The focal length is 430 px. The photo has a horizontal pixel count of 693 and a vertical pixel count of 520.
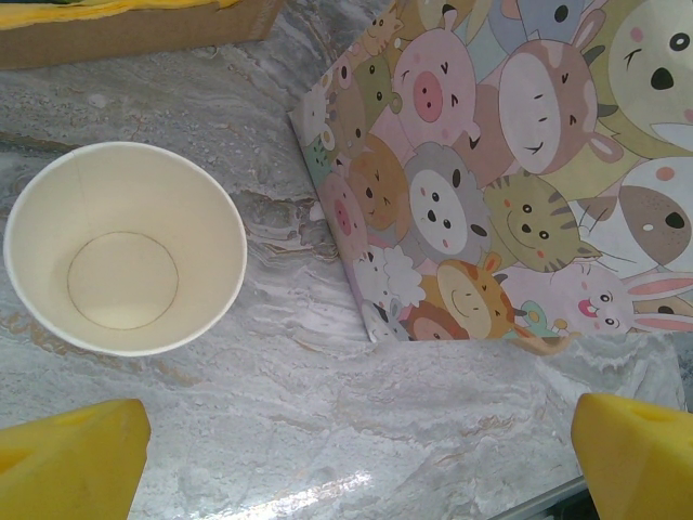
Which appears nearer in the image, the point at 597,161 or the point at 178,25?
the point at 597,161

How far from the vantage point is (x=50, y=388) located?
0.820 ft

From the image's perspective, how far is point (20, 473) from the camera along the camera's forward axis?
0.202 feet

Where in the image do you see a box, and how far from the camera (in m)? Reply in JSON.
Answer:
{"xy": [131, 26], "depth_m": 0.268}

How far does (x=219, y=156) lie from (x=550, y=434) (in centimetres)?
44.1

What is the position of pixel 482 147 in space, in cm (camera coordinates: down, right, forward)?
(-5.3, 6.2, 20.1)

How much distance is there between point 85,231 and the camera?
23.3cm

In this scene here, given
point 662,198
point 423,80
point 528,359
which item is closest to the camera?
point 662,198

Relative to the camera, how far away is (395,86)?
0.778 ft

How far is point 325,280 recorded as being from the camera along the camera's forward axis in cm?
35.6

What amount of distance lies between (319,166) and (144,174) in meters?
0.16

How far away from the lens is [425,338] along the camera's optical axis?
0.30 m

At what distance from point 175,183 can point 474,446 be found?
359mm

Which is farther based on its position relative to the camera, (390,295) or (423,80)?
(390,295)

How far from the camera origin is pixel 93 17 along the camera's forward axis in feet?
0.77

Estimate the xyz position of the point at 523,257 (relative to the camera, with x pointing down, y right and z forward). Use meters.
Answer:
(-0.002, 0.083, 0.204)

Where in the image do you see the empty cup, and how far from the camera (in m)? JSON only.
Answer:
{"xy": [125, 249], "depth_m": 0.262}

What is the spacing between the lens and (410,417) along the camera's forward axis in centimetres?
37.5

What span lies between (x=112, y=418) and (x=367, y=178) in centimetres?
22.7
